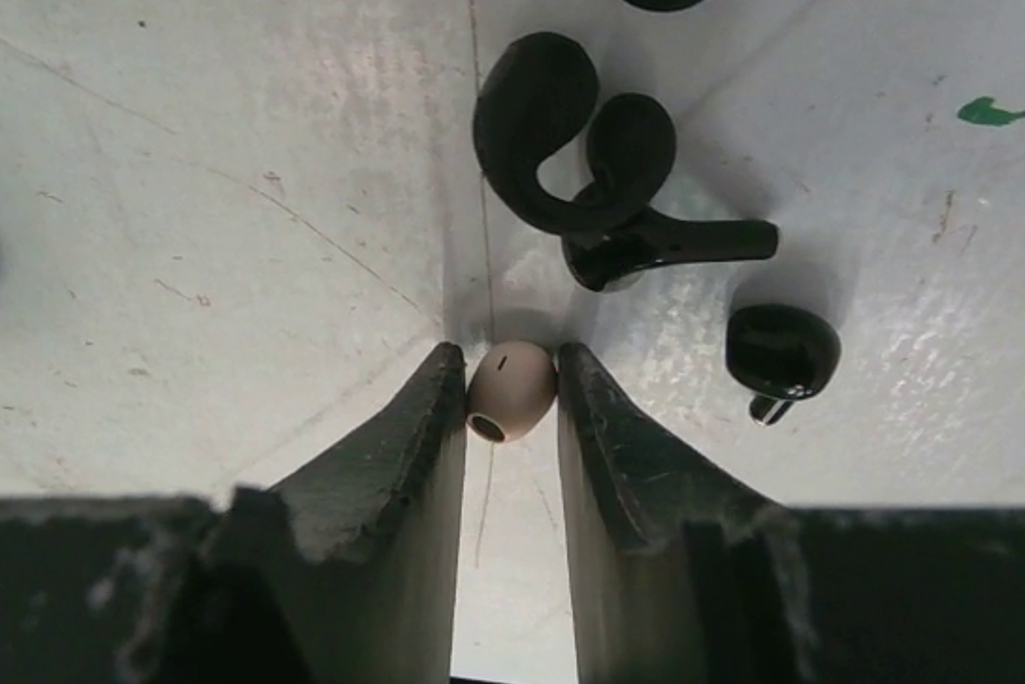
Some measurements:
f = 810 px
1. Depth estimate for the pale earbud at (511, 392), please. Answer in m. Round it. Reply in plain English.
I'd estimate 0.14 m.
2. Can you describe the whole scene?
Two dark gripper jaws reach in from the bottom over a scuffed, whitish surface, with a small beige-pink earbud between their tips. Further up and to the right are shiny black earbuds, including one with a curved hook shape and one with a stem. A green mark is visible near the right edge, and part of another dark object shows at the top edge.
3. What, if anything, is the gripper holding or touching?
It has a small beige-pink earbud between the tips of its jaws.
